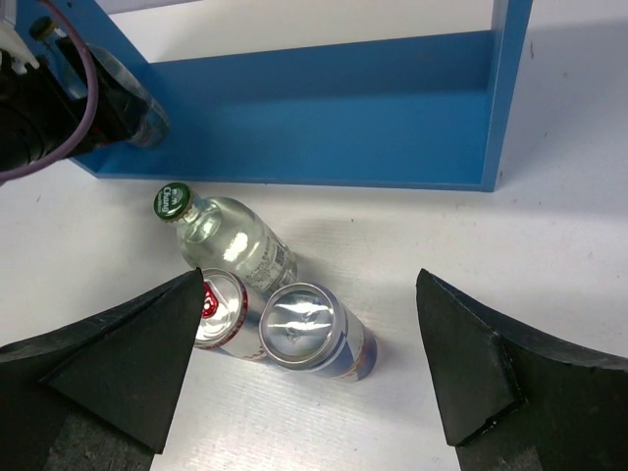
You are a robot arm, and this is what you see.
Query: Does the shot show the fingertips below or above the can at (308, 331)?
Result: above
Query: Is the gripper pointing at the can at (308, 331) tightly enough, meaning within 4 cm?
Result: no
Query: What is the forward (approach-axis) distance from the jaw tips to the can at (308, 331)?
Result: 15 mm
